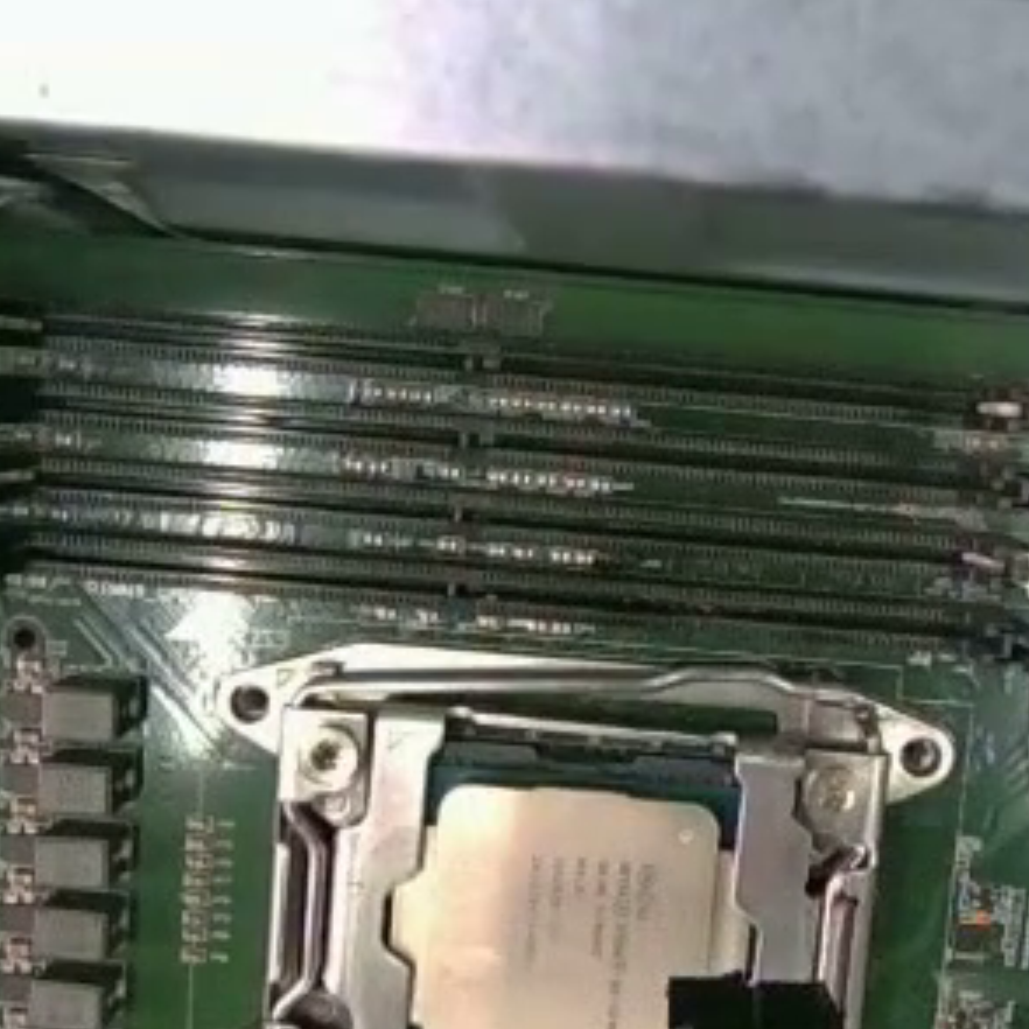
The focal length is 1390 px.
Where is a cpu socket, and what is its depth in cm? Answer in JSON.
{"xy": [516, 841], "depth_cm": 19.0}
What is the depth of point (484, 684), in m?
0.194
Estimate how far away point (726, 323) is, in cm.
19.1
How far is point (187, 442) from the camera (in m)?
0.191
